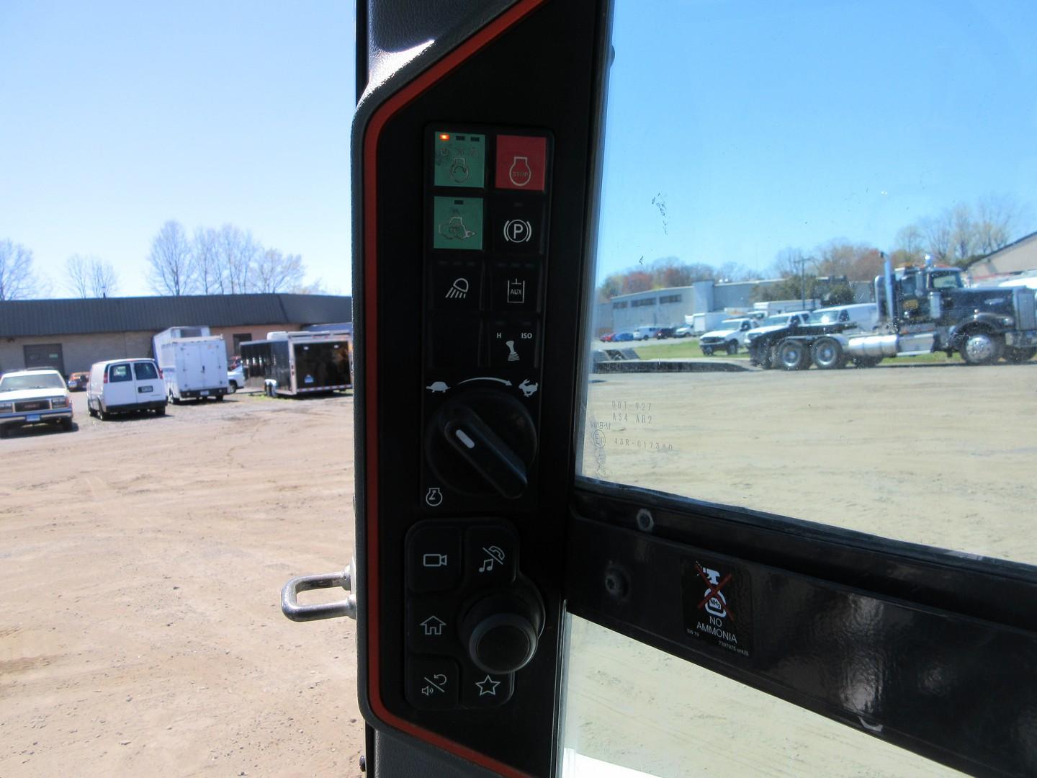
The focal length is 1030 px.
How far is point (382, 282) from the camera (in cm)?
48.1
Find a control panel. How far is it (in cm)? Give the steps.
Pixel: (481, 313)
Edge pixels: (475, 508), (490, 129)
Apparent size = √((490 − 475)² + (508 − 129)²) = 379 px
Physical size ≈ 18.1 cm
Depth = focal length × physical size / apparent size = 1030 × 18.1 / 379 = 49.2 cm
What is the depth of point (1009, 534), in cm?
37.1
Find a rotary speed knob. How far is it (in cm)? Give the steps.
Pixel: (482, 444)
Edge pixels: (431, 420), (530, 467)
Apparent size = √((530 − 431)² + (467 − 420)²) = 110 px
Physical size ≈ 5.3 cm
Depth = focal length × physical size / apparent size = 1030 × 5.3 / 110 = 49.6 cm
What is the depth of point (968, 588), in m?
0.376
